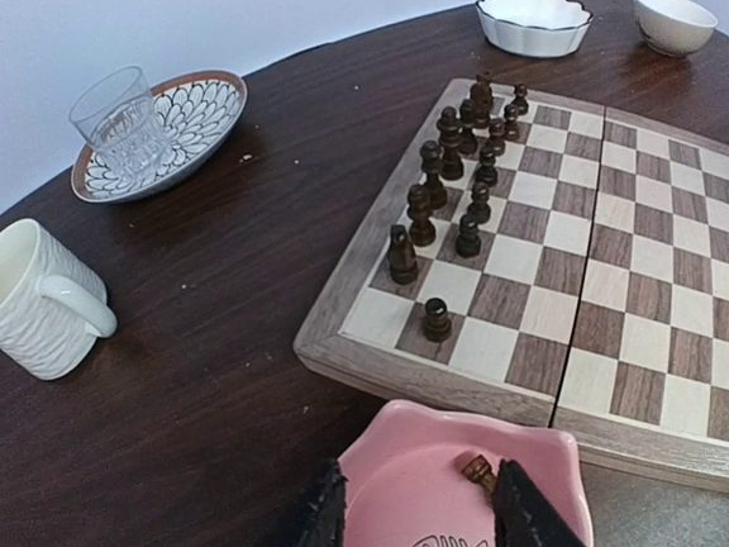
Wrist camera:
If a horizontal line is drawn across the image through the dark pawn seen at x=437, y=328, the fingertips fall below it.
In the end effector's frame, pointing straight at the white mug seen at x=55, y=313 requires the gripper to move down.
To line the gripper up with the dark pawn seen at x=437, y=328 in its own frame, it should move 0.008m to the right and 0.035m down.
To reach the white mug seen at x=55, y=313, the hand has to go left.
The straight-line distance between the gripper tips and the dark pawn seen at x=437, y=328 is 0.125m.
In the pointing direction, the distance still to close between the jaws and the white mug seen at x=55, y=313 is 0.118m.
